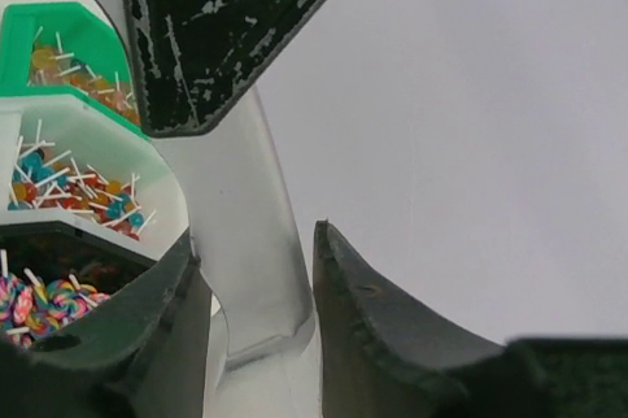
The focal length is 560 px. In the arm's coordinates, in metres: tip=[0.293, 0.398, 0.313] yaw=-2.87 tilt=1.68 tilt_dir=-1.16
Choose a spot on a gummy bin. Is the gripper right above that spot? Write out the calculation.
Gummy bin: pixel (83, 131)
Spot straight below the gripper: left of the image
Gap right in the image ≈ 0.046 m
Gap up in the image ≈ 0.288 m
Image right, in the arm's axes = (cos(yaw), sin(yaw)) = (cos(-2.87), sin(-2.87)) = (-0.963, -0.268)
Image up, in the arm's axes = (-sin(yaw), cos(yaw)) = (0.268, -0.963)
Move = gap right × image right + gap up × image up = 0.046 × (-0.963, -0.268) + 0.288 × (0.268, -0.963) = (0.033, -0.290) m
New position = tip + move = (0.293, 0.398) + (0.033, -0.290) = (0.326, 0.108) m
Distance to move = √(0.033² + (-0.290)²) = 0.292 m
Lined up (within 0.02 m)? 0.292 ≥ 0.02, so no
